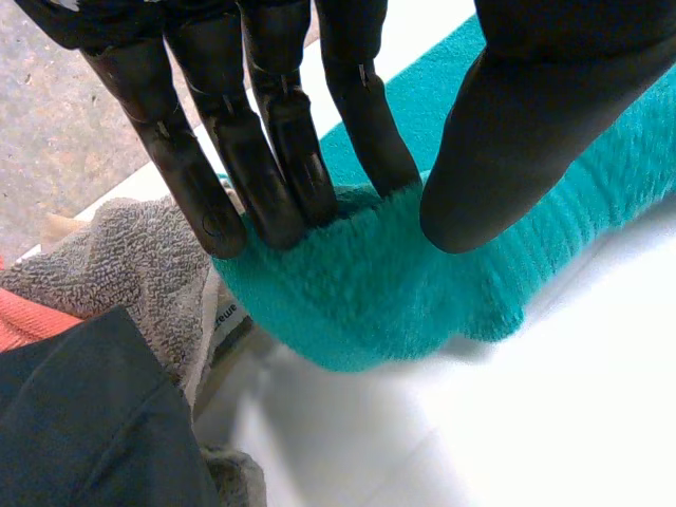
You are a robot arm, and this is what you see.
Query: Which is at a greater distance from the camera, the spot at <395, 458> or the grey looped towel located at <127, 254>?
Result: the grey looped towel located at <127, 254>
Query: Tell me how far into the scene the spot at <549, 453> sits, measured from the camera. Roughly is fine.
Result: 150 mm
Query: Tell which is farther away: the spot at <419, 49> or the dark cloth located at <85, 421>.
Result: the spot at <419, 49>
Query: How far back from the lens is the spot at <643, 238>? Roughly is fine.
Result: 189 mm
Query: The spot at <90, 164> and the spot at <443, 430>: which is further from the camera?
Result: the spot at <90, 164>
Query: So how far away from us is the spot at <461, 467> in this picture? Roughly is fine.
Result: 159 mm
